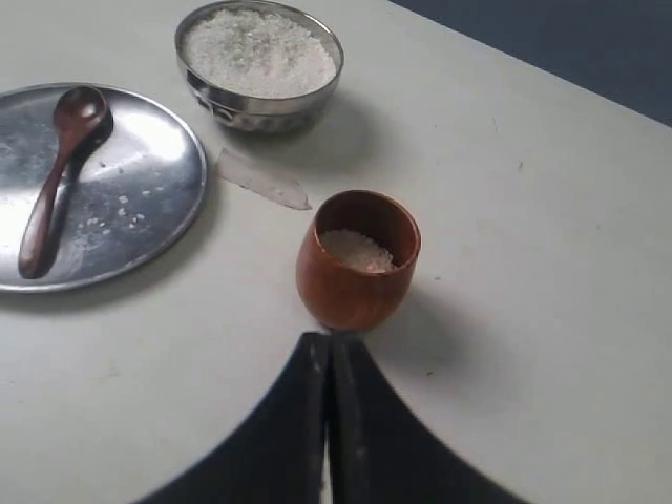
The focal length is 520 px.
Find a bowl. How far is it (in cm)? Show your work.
Pixel: (244, 112)
Edges: (179, 66), (342, 66)
Span in the image = 342 - 179 = 163 px
True span ≈ 13.0 cm
Distance = focal length × true span / span in the image = 520 × 13.0 / 163 = 41.5 cm
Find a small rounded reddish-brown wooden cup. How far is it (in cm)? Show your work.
Pixel: (347, 298)
Edges: (335, 328), (377, 193)
Span in the image = √((377 - 335)² + (328 - 193)²) = 141 px
True span ≈ 9.0 cm
Distance = focal length × true span / span in the image = 520 × 9.0 / 141 = 33.2 cm
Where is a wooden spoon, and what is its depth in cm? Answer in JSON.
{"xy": [80, 110], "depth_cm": 41.8}
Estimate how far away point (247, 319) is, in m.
0.344
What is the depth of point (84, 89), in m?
0.428
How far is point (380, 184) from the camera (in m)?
0.443
